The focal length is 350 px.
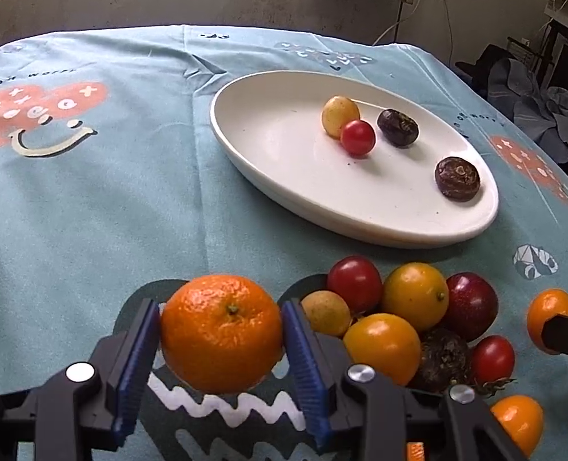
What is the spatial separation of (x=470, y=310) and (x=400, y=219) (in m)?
0.094

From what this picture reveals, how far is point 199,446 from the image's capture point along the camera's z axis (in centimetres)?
12.1

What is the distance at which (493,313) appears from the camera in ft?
0.573

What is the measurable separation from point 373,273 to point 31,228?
20.0cm

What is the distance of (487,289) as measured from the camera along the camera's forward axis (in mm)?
179

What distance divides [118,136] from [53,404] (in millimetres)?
240

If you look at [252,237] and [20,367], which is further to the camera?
[252,237]

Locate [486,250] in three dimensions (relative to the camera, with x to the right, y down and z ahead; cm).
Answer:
(16.6, 1.7, 25.1)

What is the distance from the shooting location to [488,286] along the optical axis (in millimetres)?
180

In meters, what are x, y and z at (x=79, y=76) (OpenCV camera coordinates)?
(-0.219, -0.172, 0.311)

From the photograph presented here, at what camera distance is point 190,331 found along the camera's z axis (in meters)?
0.105

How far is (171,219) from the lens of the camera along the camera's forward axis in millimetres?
208

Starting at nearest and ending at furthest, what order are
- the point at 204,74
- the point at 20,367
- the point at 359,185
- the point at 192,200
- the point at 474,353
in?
the point at 20,367, the point at 474,353, the point at 192,200, the point at 359,185, the point at 204,74

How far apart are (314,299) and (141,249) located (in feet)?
0.327

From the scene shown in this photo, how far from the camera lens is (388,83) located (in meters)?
0.434

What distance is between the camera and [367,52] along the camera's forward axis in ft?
1.848

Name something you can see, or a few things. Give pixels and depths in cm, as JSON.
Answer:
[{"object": "mandarin", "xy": [220, 333], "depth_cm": 10.6}, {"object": "tablecloth", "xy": [36, 220], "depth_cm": 17.7}]

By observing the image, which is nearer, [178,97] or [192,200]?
[192,200]
